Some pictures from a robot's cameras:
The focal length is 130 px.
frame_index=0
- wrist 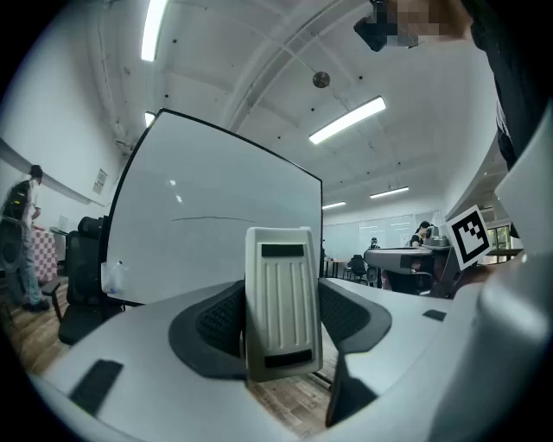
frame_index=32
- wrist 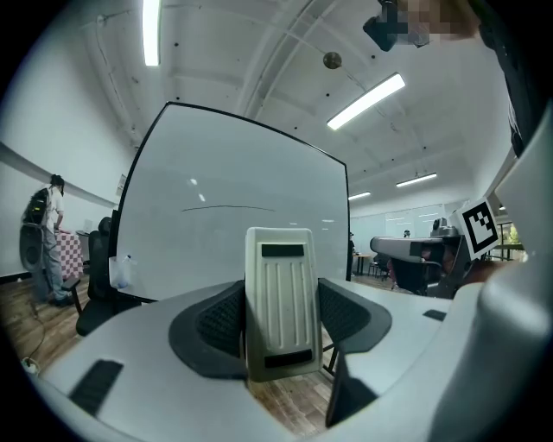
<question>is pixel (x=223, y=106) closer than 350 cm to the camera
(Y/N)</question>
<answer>Y</answer>
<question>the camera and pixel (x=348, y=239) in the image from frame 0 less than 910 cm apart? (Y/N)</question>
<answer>Y</answer>
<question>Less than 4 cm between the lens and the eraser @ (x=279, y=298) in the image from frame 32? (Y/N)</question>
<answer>N</answer>
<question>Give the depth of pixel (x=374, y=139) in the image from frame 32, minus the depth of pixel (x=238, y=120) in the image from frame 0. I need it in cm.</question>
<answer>39.0</answer>
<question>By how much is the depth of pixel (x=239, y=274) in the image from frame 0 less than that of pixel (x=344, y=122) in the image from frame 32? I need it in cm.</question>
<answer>102.9</answer>
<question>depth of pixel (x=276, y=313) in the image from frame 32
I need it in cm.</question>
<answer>7.2</answer>
